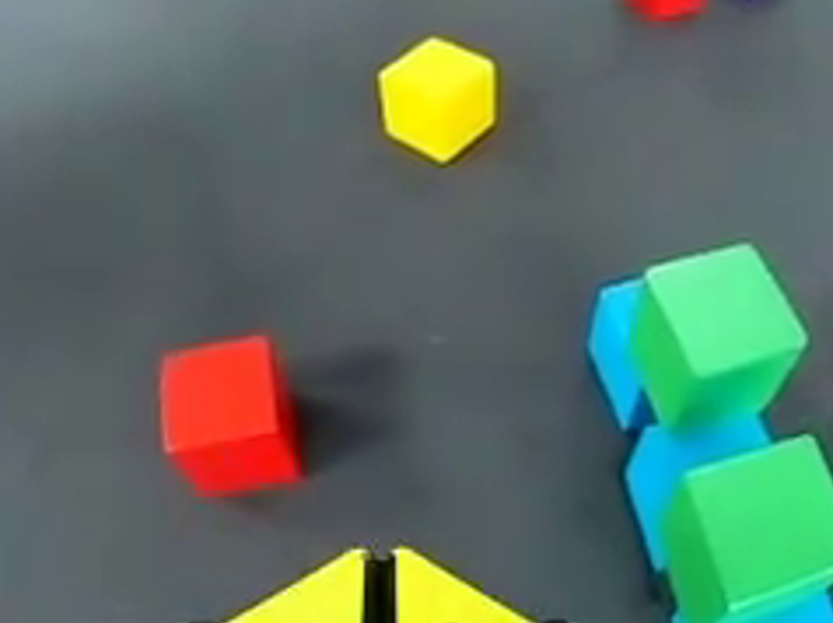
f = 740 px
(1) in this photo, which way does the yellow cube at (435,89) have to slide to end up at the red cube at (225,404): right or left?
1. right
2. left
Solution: 2.
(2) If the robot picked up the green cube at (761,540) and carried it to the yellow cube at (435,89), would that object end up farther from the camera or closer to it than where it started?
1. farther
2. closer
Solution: 1.
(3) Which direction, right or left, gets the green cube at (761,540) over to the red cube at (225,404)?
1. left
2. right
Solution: 1.
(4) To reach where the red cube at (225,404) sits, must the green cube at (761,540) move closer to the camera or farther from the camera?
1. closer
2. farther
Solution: 2.
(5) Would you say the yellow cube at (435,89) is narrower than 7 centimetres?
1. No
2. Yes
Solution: 2.
